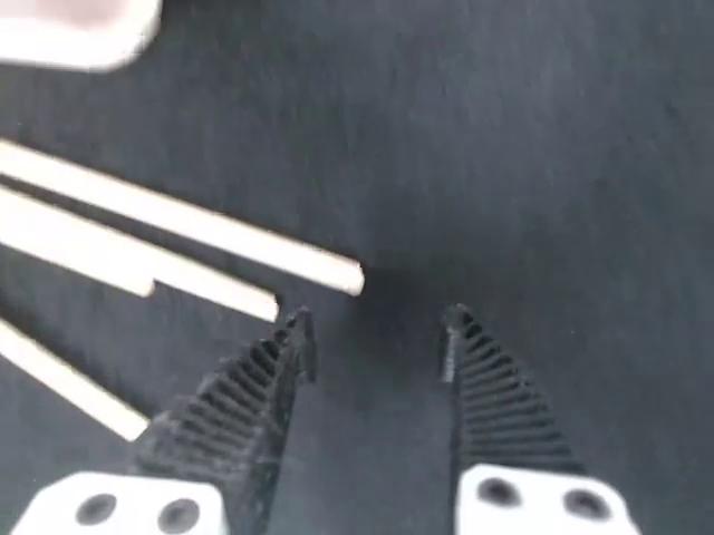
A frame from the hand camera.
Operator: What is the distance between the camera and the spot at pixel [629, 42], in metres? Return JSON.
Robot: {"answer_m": 0.139}
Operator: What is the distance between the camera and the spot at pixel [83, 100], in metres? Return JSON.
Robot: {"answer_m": 0.135}
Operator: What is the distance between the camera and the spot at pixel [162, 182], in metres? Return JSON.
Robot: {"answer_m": 0.137}
